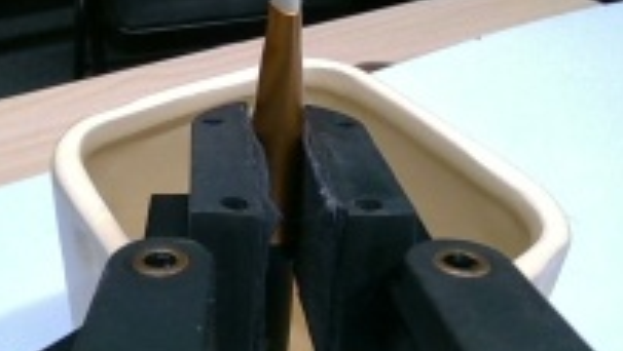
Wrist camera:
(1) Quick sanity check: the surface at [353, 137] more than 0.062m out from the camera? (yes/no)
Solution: Yes
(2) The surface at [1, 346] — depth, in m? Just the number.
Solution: 0.218
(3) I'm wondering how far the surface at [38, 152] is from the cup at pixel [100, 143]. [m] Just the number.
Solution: 0.210
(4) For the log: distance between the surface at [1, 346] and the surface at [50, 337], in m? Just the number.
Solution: 0.017
